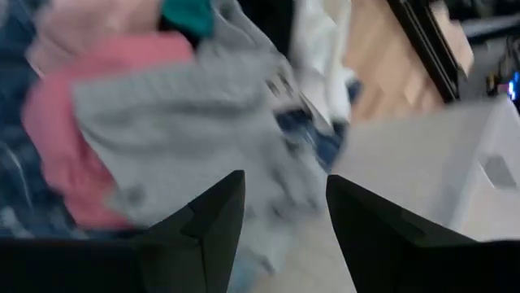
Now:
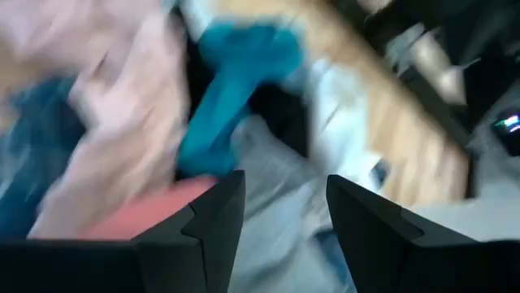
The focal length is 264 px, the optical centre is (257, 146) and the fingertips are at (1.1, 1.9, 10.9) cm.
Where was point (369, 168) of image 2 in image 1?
[341, 81]
